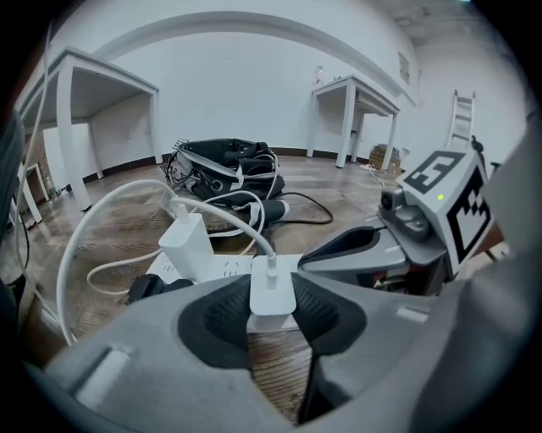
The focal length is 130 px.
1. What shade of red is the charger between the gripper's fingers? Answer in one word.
White
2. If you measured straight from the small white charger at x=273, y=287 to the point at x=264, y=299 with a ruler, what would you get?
1.1 centimeters
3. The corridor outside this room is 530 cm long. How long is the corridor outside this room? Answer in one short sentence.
The corridor outside is 530 cm long.
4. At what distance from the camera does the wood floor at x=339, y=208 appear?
36.0 centimeters
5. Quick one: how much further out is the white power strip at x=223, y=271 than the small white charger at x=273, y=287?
5.9 centimeters
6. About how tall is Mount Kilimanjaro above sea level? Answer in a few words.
About 5,895 metres
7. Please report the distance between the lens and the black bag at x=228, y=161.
42.4 centimeters
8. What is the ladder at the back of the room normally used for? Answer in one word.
Climbing
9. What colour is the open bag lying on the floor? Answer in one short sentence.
The open bag on the floor is black.
